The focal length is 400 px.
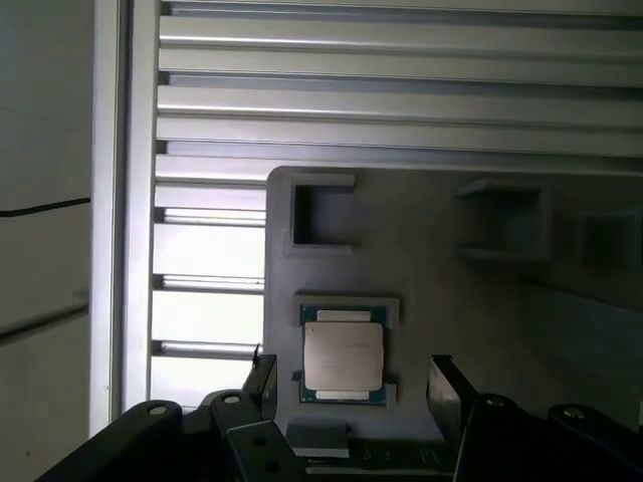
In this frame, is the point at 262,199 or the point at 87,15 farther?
the point at 87,15

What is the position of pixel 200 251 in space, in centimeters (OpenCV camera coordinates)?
(-7.2, 0.3, 23.3)

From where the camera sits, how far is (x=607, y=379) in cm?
15.1

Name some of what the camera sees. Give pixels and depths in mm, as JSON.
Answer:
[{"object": "cpu", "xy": [343, 358], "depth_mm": 212}, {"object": "fixture", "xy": [452, 301], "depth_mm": 225}]

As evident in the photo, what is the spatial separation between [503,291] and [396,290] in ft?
0.20

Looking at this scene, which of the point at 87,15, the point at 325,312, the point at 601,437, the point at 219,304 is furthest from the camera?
the point at 87,15

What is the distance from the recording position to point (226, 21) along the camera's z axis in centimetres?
22.7

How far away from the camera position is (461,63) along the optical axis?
0.23 m

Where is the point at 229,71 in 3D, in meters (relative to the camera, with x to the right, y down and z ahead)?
(-0.054, -0.101, 0.229)

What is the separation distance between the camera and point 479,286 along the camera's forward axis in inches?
8.84

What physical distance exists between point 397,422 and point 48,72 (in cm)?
128.9

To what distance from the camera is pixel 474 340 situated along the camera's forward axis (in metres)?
0.23

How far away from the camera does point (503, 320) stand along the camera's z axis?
0.739ft

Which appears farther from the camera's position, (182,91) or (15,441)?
(15,441)

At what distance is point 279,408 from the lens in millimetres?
227

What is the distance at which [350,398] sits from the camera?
216 mm

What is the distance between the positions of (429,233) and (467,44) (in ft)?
0.36

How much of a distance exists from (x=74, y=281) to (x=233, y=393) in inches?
46.45
